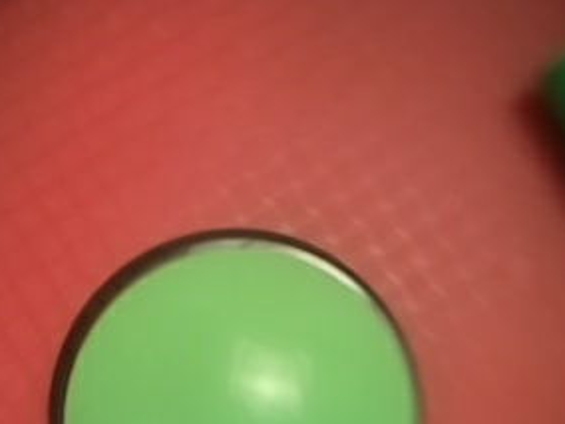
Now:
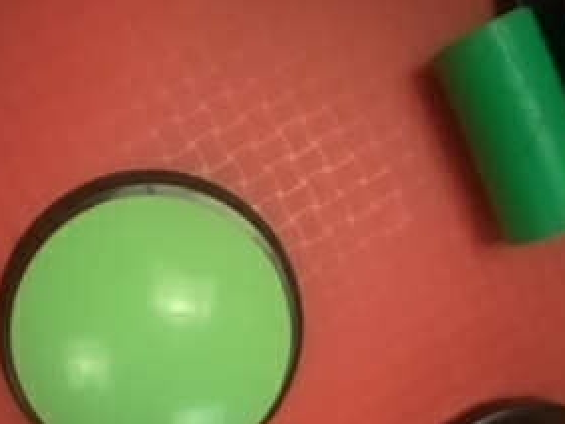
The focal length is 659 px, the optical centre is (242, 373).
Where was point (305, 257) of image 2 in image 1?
[414, 321]
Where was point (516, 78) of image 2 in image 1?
out of view
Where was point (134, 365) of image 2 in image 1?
out of view
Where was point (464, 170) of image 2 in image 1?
out of view
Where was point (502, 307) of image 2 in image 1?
out of view
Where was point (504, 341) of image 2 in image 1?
out of view
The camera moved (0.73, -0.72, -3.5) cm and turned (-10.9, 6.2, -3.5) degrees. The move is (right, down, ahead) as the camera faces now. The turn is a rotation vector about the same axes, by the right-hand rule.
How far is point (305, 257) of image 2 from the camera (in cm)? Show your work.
In image 1: (414, 321)
Lens distortion: small
Without the rotation = (414, 321) rotated by (10.9, -6.2, 3.5) degrees = (350, 203)
Parallax in y = 203 - 257 = -54 px
Pixels from centre = 203 - 373 = -170 px
Depth = (focal length * move down - pixels from centre * move ahead) / parallax = (659 * (-0.72) - (-170) * (-3.5)) / (-54) = (-474.48 - 595) / (-54) = -1069.48 / (-54) = 19.8 cm
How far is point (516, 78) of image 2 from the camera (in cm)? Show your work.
In image 1: out of view, so can't triangulate
Depth by eye: about 17.0 cm
